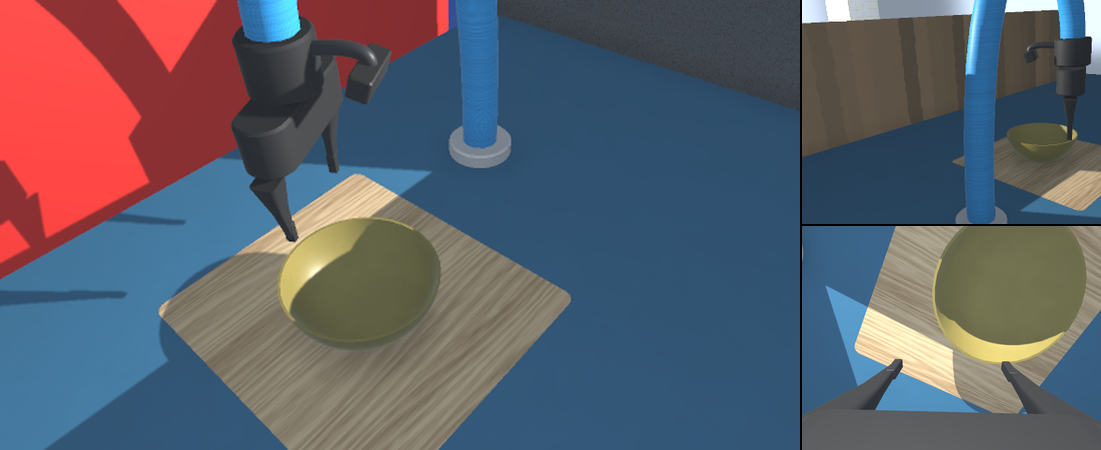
Question: What distance separates the bowl at pixel (1008,290) from the camera?
Options: 23.9 centimetres | 50.4 centimetres
Answer: 23.9 centimetres

Question: Depth-wise, point (926,307) or point (819,374): which comes first?
Options: point (819,374) | point (926,307)
Answer: point (926,307)

Question: What's the straight distance from point (1013,270) over to the bowl at pixel (1008,290)?
Options: 2.8 centimetres | 10.7 centimetres | 6.9 centimetres | 4.4 centimetres
Answer: 2.8 centimetres

Question: Of the two, point (934,293) and point (934,343), which is closest to the camera?
Options: point (934,293) | point (934,343)
Answer: point (934,293)

Question: What's the 3D distance point (926,307) to point (1044,378)?
Options: 24.5 centimetres | 35.4 centimetres
Answer: 24.5 centimetres

Question: Point (1013,270): less than 10 centimetres from camera?
Options: Yes | No
Answer: No

Question: Depth estimate for point (1044,378), please.
Options: 44.7 centimetres | 28.9 centimetres
Answer: 28.9 centimetres

Question: depth from camera for point (1058,373)
Options: 49.2 centimetres | 146.4 centimetres | 84.9 centimetres | 28.6 centimetres
Answer: 28.6 centimetres

